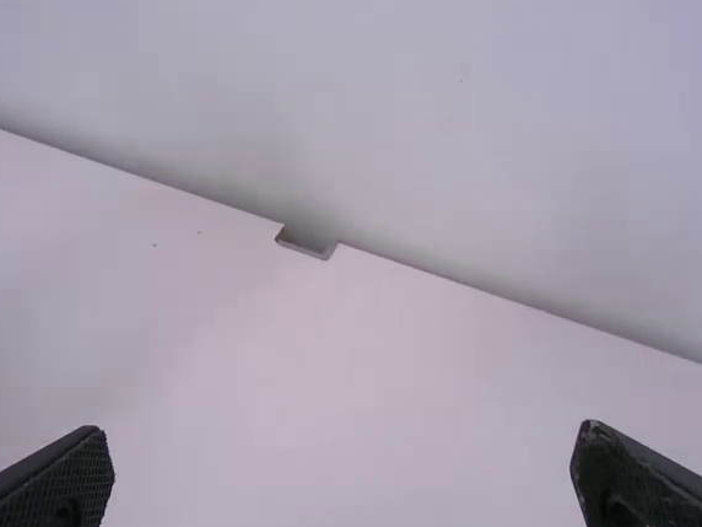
> Point 556,20 is how far from the camera?
A. 68.3 cm B. 34.3 cm
B
> the depth at point 313,358?
A. 42.7 cm B. 11.4 cm C. 22.1 cm
A
> Point 313,358 is how far from point 154,91?
A. 52.8 cm B. 33.9 cm C. 82.2 cm D. 21.8 cm
B
> If I'm looking through this camera, how far away is point 667,206?
A. 20.5 cm B. 39.7 cm
B
